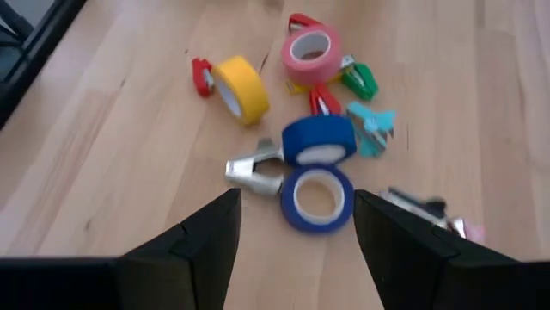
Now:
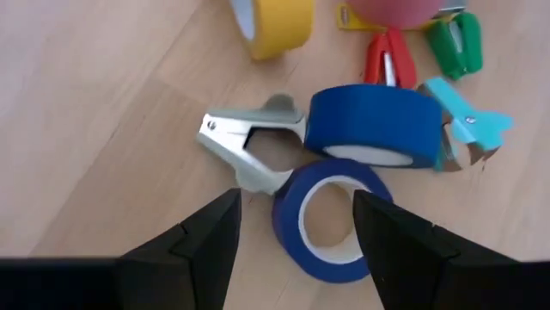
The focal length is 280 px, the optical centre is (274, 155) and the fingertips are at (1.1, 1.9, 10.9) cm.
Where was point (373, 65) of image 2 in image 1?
[313, 107]
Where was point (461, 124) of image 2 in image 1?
[370, 121]
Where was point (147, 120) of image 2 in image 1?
[194, 179]
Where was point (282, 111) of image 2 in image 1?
[267, 146]
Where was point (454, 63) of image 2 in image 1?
[362, 91]
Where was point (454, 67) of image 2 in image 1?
[364, 94]
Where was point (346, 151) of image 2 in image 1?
[308, 155]
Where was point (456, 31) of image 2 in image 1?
[357, 74]
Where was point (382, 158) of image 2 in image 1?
[331, 154]
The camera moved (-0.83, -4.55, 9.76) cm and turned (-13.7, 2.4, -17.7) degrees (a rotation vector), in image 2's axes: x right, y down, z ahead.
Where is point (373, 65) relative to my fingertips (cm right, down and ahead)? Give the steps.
In image 1: (313, 107)
Lens distortion: small
Without the rotation = (313, 107) rotated by (13.7, -2.4, 17.7) degrees = (328, 49)
Disparity in x = 328 − 373 = -45 px
Pixels from centre = 328 − 274 = 54 px
Depth = (focal length × move right − pixels from centre × move ahead) / disparity = (280 × (-0.83) − 54 × 9.76) / (-45) = (-232.4 − 527.04) / (-45) = -759.44 / (-45) = 16.9 cm
Right of the camera = (x − centre x) × depth / focal length = (373 − 274) × 16.9 / 280 = 6.0 cm
Down from the camera = (y − centre y) × depth / focal length = (65 − 155) × 16.9 / 280 = -5.4 cm
From the fingertips = (right, down, depth) − fingertips = (6.0, -5.4, 16.9) − (1.1, 1.9, 10.9) = (4.9, -7.3, 6.0) cm
Between the fingers? no
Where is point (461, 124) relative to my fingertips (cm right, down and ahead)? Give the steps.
In image 1: (370, 121)
Lens distortion: small
Without the rotation = (370, 121) rotated by (13.7, -2.4, 17.7) degrees = (378, 83)
Disparity in x = 378 − 461 = -83 px
Pixels from centre = 378 − 274 = 104 px
Depth = (focal length × move right − pixels from centre × move ahead) / disparity = (280 × (-0.83) − 104 × 9.76) / (-83) = (-232.4 − 1015.04) / (-83) = -1247.44 / (-83) = 15.0 cm
Right of the camera = (x − centre x) × depth / focal length = (461 − 274) × 15.0 / 280 = 10.0 cm
Down from the camera = (y − centre y) × depth / focal length = (124 − 155) × 15.0 / 280 = -1.7 cm
From the fingertips = (right, down, depth) − fingertips = (10.0, -1.7, 15.0) − (1.1, 1.9, 10.9) = (8.9, -3.6, 4.1) cm
Between the fingers? no
